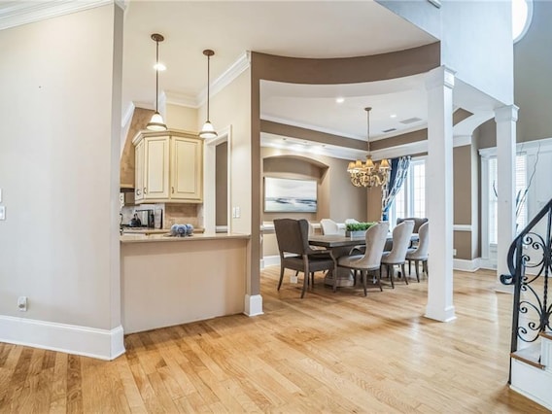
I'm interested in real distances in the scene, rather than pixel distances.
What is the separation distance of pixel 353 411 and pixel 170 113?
175 inches

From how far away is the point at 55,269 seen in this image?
2.59 meters

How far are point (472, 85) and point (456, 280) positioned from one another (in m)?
3.25

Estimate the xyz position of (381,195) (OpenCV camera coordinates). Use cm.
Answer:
(269, -29, 815)

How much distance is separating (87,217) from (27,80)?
54.3 inches

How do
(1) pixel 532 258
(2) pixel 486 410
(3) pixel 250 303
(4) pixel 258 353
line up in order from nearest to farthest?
(2) pixel 486 410 < (4) pixel 258 353 < (3) pixel 250 303 < (1) pixel 532 258

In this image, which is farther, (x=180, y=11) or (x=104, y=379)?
(x=180, y=11)

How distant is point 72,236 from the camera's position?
2563 mm

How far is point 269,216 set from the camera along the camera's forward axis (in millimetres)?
6996

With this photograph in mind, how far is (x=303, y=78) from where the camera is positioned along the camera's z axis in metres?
3.80

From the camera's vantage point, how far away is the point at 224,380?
2195 millimetres

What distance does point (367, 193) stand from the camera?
853cm

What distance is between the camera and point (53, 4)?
8.59 ft

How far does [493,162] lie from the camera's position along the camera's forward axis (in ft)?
21.5

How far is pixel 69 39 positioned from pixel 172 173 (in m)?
2.19

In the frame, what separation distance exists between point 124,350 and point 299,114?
4.97 m

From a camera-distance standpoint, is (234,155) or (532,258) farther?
(532,258)

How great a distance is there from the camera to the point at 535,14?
19.3 feet

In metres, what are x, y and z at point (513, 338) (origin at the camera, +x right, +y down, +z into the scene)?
(1.66, 0.92, 2.25)

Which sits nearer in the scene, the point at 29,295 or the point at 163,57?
the point at 29,295

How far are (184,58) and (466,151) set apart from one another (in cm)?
570

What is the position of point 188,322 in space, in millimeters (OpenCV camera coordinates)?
(-926, 1207, 3250)

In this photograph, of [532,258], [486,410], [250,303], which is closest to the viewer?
[486,410]
